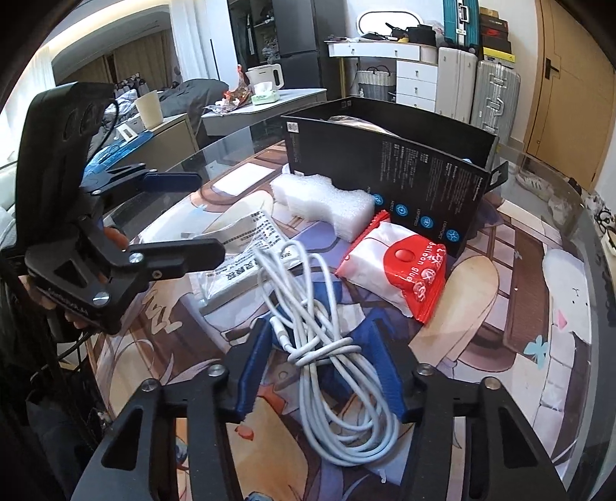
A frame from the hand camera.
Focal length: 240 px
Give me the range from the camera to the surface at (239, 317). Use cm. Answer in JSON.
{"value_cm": 14.2}
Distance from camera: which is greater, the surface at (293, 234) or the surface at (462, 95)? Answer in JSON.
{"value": "surface at (462, 95)"}
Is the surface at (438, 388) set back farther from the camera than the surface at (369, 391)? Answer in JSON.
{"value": false}
